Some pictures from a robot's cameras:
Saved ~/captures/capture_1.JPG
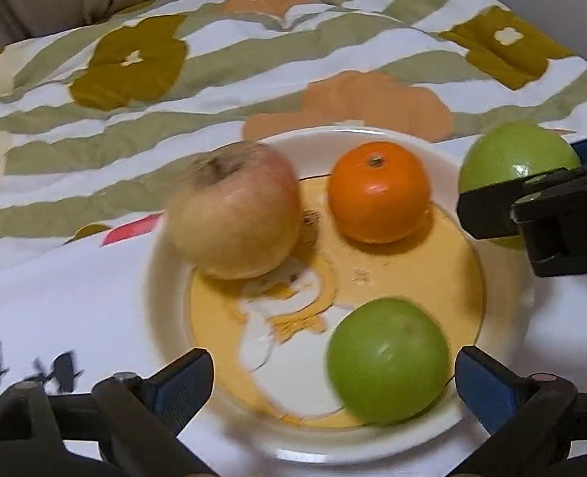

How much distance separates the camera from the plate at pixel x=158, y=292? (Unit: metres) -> 0.230 m
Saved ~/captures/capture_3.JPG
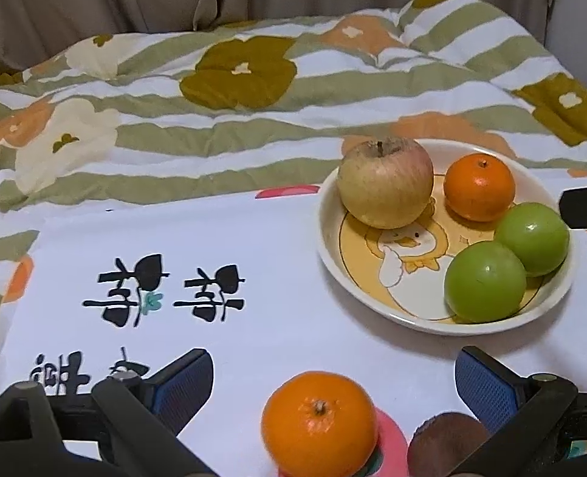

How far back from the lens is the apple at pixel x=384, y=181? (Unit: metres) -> 0.307 m
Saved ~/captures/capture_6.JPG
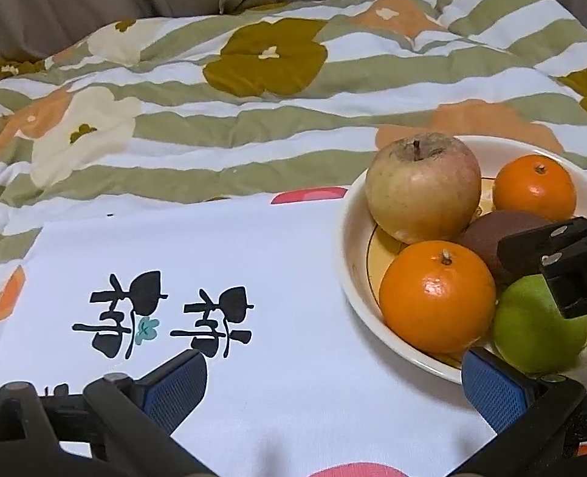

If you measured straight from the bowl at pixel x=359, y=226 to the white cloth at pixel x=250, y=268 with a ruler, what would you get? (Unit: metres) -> 0.079 m
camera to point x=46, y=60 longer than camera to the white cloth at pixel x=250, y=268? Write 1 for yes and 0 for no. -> 1
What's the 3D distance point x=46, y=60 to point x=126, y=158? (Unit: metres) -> 0.835 m
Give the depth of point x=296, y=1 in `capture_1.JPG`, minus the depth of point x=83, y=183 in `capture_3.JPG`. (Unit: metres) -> 0.157 m
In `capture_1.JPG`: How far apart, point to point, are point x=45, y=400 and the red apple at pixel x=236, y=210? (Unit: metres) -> 0.137 m
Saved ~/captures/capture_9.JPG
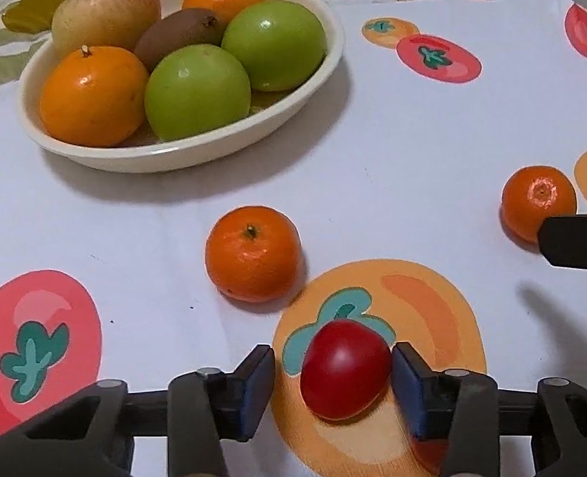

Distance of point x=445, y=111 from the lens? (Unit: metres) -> 0.255 m
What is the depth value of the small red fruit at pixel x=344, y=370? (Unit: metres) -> 0.139 m
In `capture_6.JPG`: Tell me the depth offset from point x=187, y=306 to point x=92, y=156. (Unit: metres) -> 0.468 m
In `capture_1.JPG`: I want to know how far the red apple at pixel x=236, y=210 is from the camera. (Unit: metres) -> 0.210 m
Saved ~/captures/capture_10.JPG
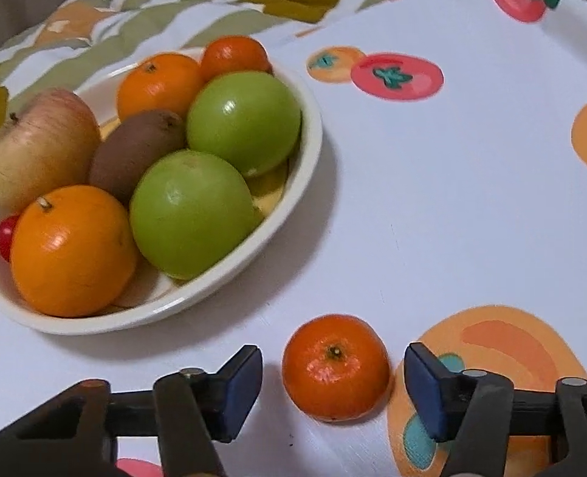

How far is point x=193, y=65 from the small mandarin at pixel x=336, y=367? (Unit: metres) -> 0.189 m
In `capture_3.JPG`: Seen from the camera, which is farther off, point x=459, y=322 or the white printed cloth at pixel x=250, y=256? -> the white printed cloth at pixel x=250, y=256
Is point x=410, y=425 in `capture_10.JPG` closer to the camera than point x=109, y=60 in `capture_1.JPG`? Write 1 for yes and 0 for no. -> 1
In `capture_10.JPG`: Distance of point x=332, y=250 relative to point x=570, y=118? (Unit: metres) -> 0.180 m
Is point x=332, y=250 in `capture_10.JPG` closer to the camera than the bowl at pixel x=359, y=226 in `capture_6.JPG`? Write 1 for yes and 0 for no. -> 1
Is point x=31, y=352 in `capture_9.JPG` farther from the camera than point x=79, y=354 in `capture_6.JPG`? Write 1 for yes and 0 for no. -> 0
